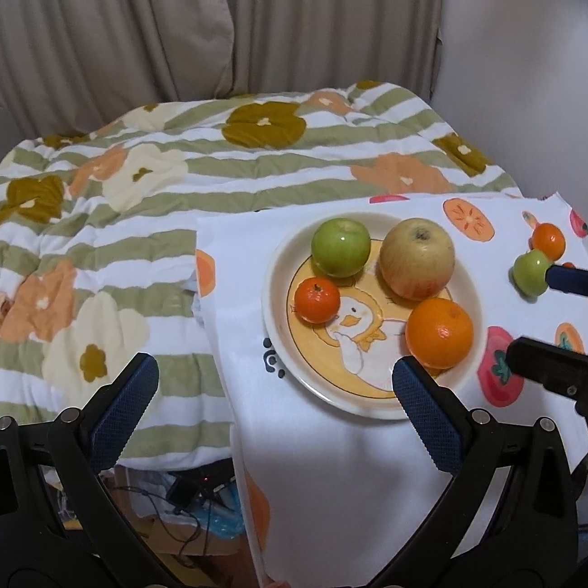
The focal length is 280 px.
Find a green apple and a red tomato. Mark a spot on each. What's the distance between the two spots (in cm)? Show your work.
Green apple: pixel (342, 241), depth ≈ 22.0 cm
Red tomato: pixel (317, 295), depth ≈ 20.8 cm
Offset in the image plane ≈ 4.8 cm
Depth offset = 22.0 − 20.8 = 1.2 cm
Straight-line distance = √(offset in the image plane² + depth offset²) = √(4.8² + 1.2²) = 4.9 cm
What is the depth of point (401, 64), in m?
0.984
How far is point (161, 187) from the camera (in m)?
0.632
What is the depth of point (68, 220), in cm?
57.9
